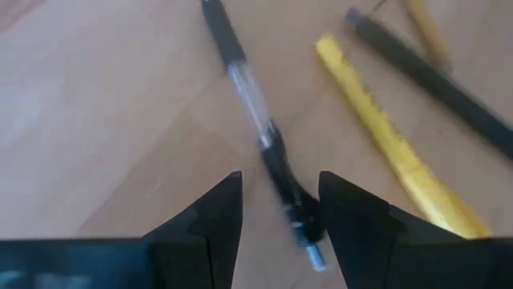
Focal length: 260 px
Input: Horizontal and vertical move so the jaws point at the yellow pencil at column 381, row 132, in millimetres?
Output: Right by 44 millimeters and up by 21 millimeters.
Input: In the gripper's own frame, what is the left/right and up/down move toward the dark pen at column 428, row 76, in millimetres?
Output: Right by 71 millimeters and up by 43 millimeters.
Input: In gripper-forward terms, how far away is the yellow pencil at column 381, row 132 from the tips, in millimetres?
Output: 11 millimeters.
